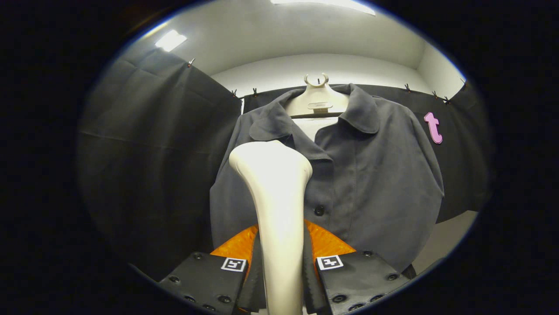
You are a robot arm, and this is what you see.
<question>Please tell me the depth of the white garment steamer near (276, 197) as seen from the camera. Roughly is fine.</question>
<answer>12 centimetres</answer>
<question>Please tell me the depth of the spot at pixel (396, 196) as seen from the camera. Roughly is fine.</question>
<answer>16 centimetres</answer>
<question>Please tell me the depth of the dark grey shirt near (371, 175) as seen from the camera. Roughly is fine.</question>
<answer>19 centimetres</answer>
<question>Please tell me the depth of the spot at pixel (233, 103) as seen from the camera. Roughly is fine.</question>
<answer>117 centimetres</answer>
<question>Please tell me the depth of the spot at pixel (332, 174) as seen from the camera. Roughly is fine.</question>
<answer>21 centimetres</answer>
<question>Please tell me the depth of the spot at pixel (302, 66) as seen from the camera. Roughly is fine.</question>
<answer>183 centimetres</answer>
